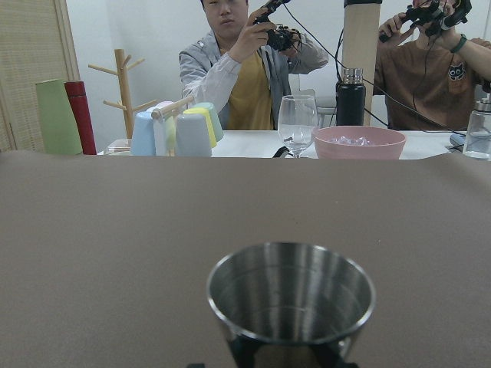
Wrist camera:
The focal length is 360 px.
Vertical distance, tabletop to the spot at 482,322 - 0.0 cm.
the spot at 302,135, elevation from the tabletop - 2.5 cm.
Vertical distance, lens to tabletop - 18.1 cm.
